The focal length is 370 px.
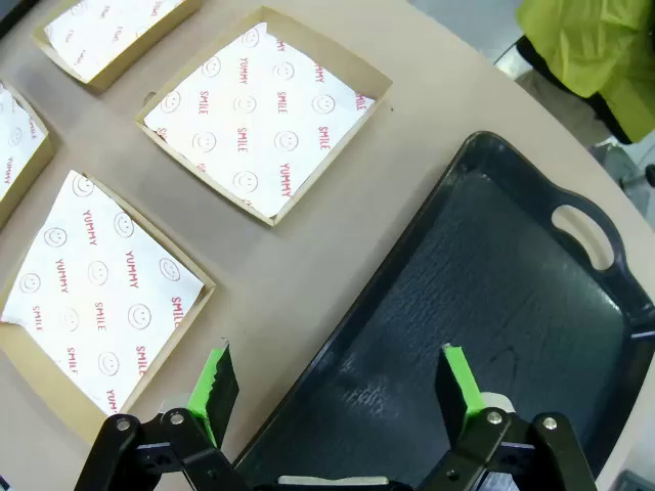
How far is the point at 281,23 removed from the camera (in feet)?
0.887

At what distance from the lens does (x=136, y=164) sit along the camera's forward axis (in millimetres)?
251

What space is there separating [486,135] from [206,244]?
225mm

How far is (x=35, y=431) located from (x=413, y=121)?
15.97 inches

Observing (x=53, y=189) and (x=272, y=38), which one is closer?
(x=53, y=189)

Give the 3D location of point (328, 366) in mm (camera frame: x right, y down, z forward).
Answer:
(-1, 75, 239)

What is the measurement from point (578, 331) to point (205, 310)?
0.311 m

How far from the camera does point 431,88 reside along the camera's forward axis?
296 millimetres

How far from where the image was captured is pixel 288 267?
0.254 metres

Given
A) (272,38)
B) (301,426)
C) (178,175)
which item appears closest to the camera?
(301,426)

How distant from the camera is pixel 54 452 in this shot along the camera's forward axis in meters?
0.204

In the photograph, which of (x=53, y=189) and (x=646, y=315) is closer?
(x=53, y=189)

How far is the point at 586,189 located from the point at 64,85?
0.512 m

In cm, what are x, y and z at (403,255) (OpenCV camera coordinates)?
(5.1, 0.1, 25.1)

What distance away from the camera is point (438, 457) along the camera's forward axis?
9.43 inches

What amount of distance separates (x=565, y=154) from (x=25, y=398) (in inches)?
21.04

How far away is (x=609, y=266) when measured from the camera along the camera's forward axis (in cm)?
27.8

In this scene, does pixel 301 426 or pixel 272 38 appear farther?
pixel 272 38

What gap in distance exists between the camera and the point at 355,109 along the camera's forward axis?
282 millimetres

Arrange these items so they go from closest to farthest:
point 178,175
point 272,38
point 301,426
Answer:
point 301,426 < point 178,175 < point 272,38

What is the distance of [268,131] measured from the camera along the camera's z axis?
26.9 cm

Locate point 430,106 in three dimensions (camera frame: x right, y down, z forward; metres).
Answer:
(0.087, -0.125, 0.292)

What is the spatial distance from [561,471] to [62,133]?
36.7 centimetres
